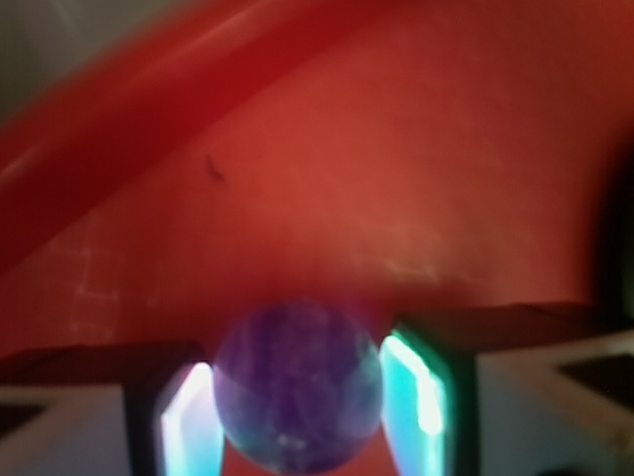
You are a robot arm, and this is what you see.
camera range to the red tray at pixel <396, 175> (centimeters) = 7.2
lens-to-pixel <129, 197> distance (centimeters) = 6.7
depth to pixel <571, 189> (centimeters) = 7.4
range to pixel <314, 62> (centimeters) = 7.2
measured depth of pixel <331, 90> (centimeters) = 7.2
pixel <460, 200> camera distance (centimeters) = 7.2
